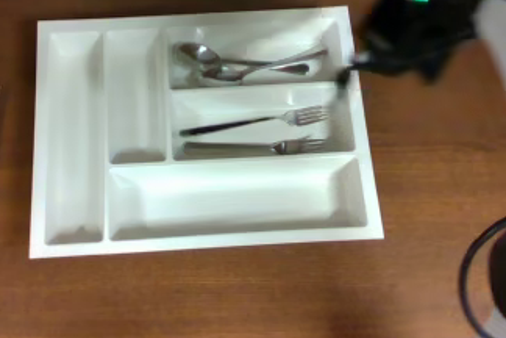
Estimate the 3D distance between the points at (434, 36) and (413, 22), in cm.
2.7
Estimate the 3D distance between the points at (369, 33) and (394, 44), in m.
0.03
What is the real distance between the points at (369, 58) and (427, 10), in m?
0.10
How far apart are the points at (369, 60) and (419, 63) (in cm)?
5.9
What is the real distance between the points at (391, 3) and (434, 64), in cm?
7.7
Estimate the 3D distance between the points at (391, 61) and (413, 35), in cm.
4.3
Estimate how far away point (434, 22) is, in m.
0.67
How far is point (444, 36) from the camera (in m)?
0.68
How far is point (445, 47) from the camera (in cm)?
69.3
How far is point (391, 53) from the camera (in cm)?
72.6
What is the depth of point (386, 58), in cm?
73.5
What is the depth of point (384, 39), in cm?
71.8
